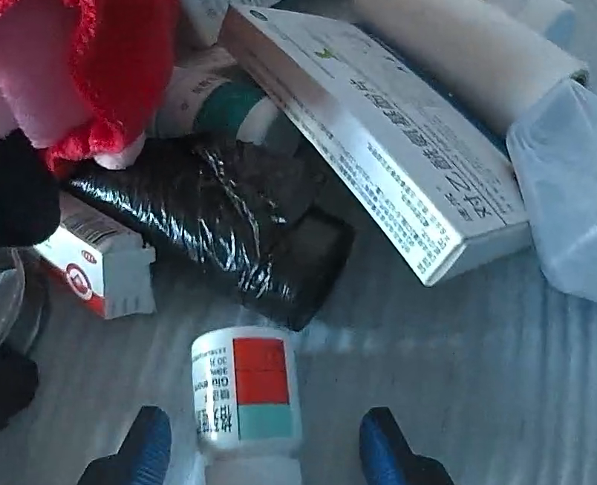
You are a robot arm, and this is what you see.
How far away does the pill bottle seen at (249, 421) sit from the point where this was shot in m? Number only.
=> 0.098
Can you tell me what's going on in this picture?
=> A gripper with two blue-and-black fingers is near a small white bottle with a red and green label, with boxes, a shiny black wrapped item, a red and pink plush item and other things piled behind it on a grey surface.
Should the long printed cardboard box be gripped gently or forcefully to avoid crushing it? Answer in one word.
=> Gently
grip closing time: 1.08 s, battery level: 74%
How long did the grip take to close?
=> The grip took 1.08 s to close.
